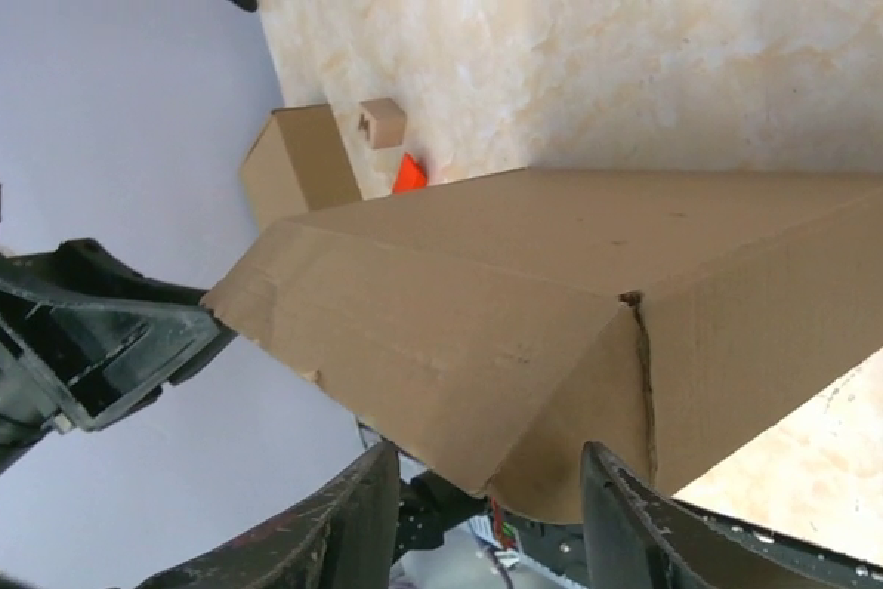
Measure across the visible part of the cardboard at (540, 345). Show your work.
Actual size: about 24.8 cm
Opposite edges: (253, 341), (875, 350)
Size in pixels = sqrt((875 - 253)^2 + (350 - 341)^2) = 622 px
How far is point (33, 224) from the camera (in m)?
0.65
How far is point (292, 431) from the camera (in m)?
0.85
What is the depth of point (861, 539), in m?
0.34
